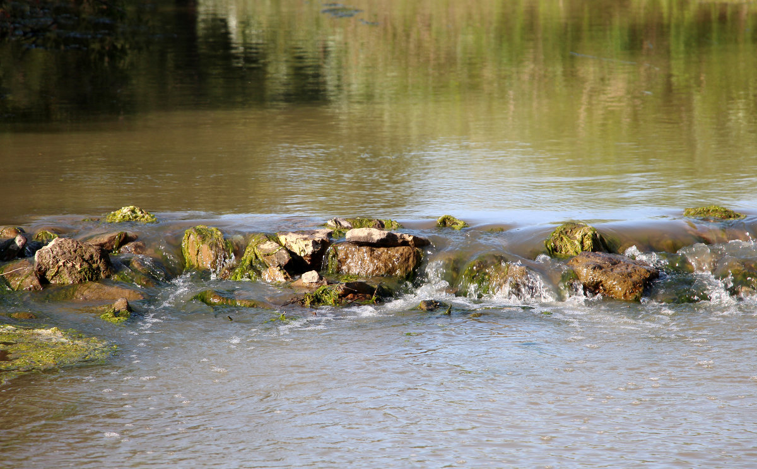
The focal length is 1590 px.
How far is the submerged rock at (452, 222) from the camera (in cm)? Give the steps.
Endpoints: (436, 220), (468, 225)
True span ≈ 38.7 cm
Span in the image = √((468 - 436)² + (225 - 220)²) = 32 px
Distance = focal length · true span / span in the image = 1590 · 38.7 / 32 = 1922.9 cm
